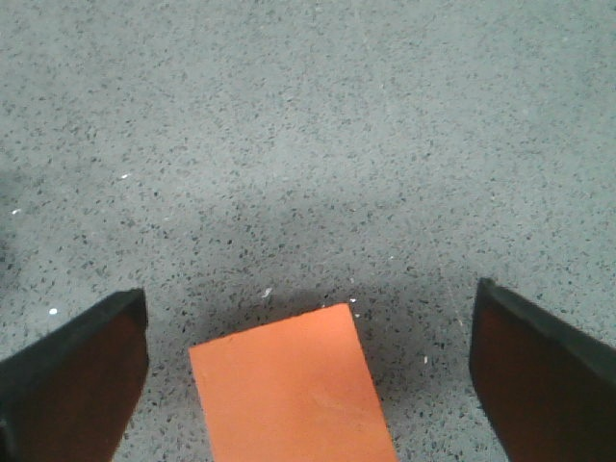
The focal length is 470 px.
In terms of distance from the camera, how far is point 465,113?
11.71 inches

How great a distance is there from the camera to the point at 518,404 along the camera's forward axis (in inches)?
3.34

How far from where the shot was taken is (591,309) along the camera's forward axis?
0.843ft

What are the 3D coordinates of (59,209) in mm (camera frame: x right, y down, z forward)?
(-123, 0, 235)

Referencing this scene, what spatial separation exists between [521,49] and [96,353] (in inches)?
13.18

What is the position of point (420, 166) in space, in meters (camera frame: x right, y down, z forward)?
(0.065, -0.026, 0.277)

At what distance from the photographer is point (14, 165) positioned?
240 millimetres

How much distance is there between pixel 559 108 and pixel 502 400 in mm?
275

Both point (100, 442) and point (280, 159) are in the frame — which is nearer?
point (100, 442)

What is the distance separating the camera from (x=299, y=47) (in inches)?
11.75

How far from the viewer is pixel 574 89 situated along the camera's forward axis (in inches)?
12.56

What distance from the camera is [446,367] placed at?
23.3cm

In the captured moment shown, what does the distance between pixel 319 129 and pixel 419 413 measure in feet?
0.522

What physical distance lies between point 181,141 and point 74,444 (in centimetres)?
20.4

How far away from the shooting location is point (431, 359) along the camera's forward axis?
233 millimetres

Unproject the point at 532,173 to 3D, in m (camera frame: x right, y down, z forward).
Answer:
(0.135, -0.022, 0.287)

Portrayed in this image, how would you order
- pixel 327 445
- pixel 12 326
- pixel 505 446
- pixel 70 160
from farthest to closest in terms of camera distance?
1. pixel 70 160
2. pixel 12 326
3. pixel 327 445
4. pixel 505 446

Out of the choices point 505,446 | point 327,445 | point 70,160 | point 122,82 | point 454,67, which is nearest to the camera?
point 505,446

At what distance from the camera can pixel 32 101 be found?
256mm

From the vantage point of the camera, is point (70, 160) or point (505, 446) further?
point (70, 160)

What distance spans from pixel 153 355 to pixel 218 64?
169 mm

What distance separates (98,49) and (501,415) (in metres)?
0.277

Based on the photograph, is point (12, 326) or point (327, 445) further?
point (12, 326)
